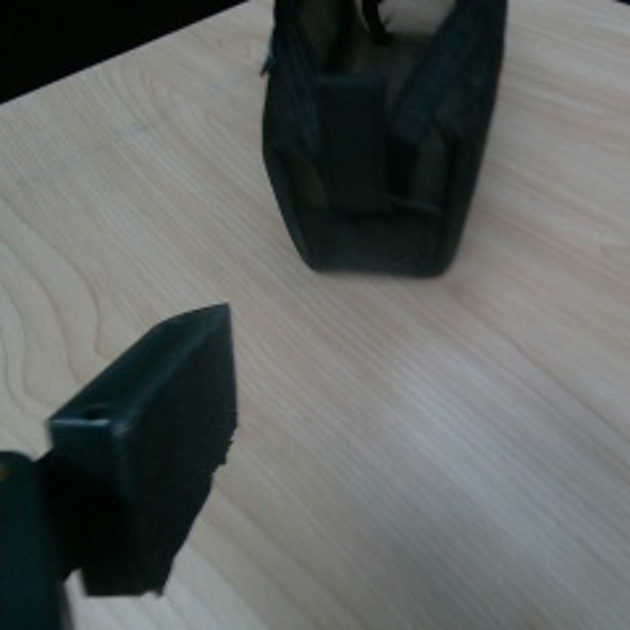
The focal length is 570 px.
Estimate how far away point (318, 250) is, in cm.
20.8
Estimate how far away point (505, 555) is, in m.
0.151
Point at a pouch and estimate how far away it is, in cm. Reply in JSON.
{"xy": [387, 124], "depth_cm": 15.7}
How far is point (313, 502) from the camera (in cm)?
16.2
